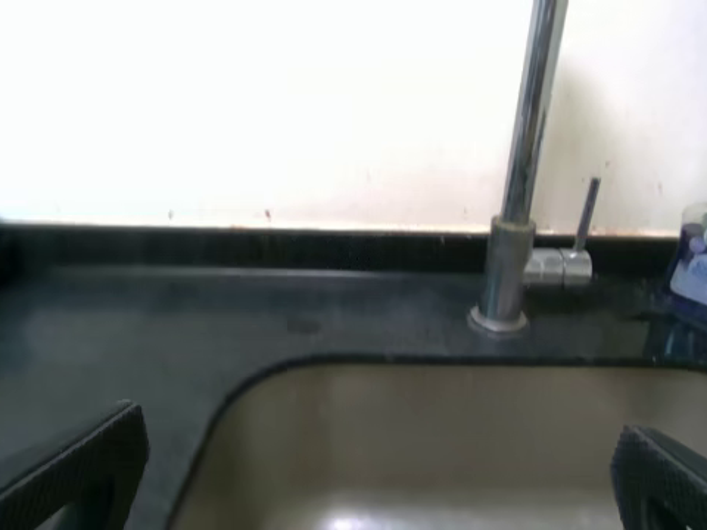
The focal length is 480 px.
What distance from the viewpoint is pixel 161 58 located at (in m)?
0.43

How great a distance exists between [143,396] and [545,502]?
0.35 metres

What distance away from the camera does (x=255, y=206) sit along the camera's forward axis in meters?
0.48

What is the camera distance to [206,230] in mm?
476

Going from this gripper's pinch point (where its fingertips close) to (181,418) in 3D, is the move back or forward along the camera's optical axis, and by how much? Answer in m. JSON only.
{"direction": "forward", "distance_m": 0.219}

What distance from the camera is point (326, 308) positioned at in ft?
1.41

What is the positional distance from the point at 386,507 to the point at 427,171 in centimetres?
30.8

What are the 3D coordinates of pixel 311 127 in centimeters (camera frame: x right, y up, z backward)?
(-3.8, 12.8, -45.1)

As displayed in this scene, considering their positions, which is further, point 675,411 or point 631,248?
point 631,248

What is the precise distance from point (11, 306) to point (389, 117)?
0.38 metres

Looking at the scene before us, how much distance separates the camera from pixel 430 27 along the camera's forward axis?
416 mm

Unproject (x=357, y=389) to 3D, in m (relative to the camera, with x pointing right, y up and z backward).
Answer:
(0.003, -0.098, -0.379)

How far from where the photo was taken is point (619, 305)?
1.452 ft

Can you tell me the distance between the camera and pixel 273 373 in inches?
14.17

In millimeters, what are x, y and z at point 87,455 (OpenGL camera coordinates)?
(-44, -32, -81)

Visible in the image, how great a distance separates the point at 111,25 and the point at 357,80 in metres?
0.21

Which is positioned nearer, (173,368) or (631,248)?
(173,368)

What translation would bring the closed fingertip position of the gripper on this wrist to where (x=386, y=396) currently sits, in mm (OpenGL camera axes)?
(21, -75, -284)

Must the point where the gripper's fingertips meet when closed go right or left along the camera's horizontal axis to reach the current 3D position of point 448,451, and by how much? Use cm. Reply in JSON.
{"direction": "right", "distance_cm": 7.5}

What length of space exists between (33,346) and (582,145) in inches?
20.22

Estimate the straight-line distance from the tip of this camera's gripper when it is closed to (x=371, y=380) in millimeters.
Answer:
286

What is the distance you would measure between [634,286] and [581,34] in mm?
249

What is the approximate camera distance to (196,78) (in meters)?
0.44

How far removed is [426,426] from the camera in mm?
392

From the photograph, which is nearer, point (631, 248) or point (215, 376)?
point (215, 376)
